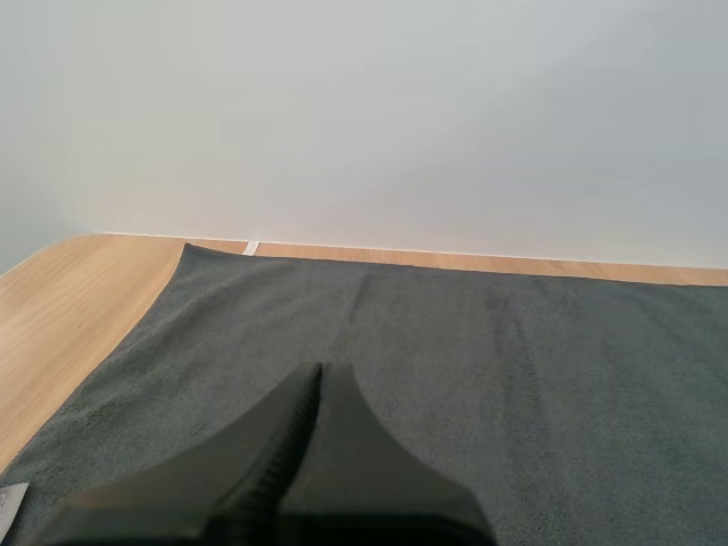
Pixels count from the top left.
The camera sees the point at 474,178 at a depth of 449 mm.
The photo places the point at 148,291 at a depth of 399 mm.
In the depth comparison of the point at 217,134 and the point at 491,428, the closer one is the point at 491,428.
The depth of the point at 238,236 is 495 mm.
